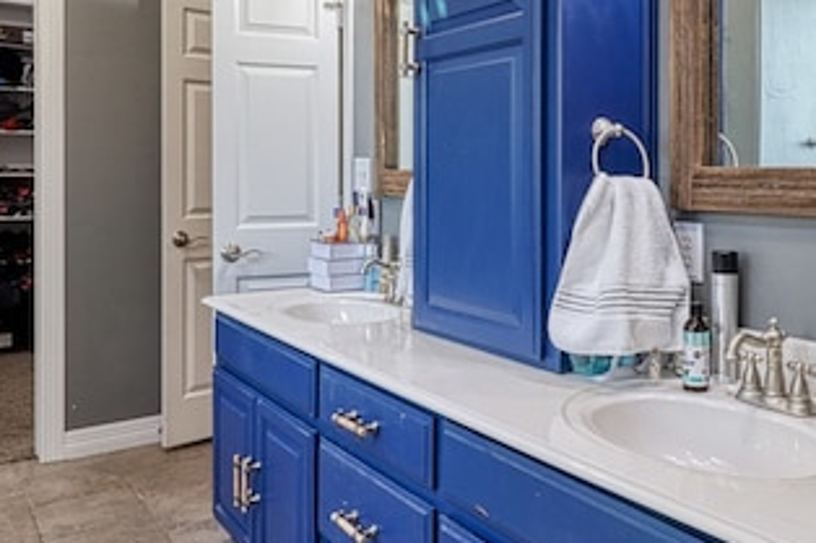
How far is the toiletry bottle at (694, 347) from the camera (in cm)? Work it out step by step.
Opposite edges: (697, 302), (695, 391)
Physical size ≈ 16.3 cm
Size in pixels = √((697 - 695)² + (391 - 302)²) = 89 px
Focal length ≈ 820 px
Depth = focal length × physical size / size in pixels = 820 × 16.3 / 89 = 150.2 cm
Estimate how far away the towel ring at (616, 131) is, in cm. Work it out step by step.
Opposite edges: (600, 116), (600, 172)
Physical size ≈ 11.2 cm
Size in pixels = 172 - 116 = 56 px
Depth = focal length × physical size / size in pixels = 820 × 11.2 / 56 = 164.0 cm
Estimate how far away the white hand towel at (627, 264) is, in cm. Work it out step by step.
Opposite edges: (617, 175), (617, 356)
Physical size ≈ 34.4 cm
Size in pixels = 356 - 175 = 181 px
Depth = focal length × physical size / size in pixels = 820 × 34.4 / 181 = 155.8 cm
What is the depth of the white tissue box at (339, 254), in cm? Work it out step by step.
Opposite edges: (309, 253), (376, 253)
Physical size ≈ 22.3 cm
Size in pixels = 376 - 309 = 67 px
Depth = focal length × physical size / size in pixels = 820 × 22.3 / 67 = 272.9 cm
